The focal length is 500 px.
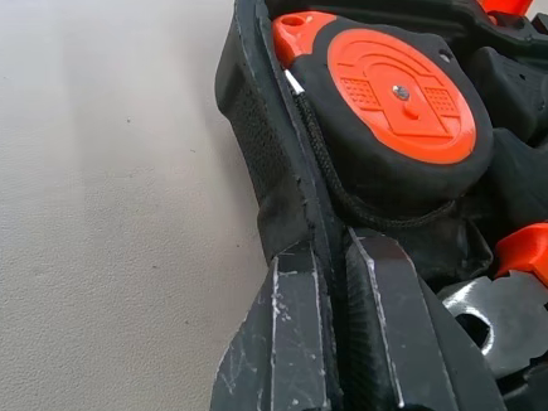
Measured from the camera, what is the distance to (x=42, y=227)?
115mm

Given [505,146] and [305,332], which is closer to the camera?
[305,332]

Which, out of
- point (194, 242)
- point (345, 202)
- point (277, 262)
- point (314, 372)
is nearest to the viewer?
point (314, 372)

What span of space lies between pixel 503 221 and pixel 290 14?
0.248 feet

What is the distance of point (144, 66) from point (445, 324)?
12.2 centimetres

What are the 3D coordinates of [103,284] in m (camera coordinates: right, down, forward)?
(-0.038, 0.018, 0.112)

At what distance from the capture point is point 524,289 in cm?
10.4

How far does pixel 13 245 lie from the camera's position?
0.11 meters

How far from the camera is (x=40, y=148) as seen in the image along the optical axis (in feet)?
0.41

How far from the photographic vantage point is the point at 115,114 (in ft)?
0.46

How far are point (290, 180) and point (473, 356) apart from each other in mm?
48

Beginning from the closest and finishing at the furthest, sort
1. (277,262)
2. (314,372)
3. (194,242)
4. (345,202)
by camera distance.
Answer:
(314,372), (277,262), (345,202), (194,242)

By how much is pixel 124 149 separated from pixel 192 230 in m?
0.03

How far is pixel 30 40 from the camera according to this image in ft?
0.47

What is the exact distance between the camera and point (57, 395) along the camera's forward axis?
0.10 meters

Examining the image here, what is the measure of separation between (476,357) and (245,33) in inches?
3.29

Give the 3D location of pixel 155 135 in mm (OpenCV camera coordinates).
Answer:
(-32, -19, 139)

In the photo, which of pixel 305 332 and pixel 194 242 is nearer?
pixel 305 332

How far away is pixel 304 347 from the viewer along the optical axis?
62 millimetres

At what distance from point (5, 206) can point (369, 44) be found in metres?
0.09

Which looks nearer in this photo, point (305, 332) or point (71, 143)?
point (305, 332)

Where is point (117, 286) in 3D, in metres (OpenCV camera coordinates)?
(-0.035, 0.018, 0.112)

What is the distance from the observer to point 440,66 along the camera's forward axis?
127 mm
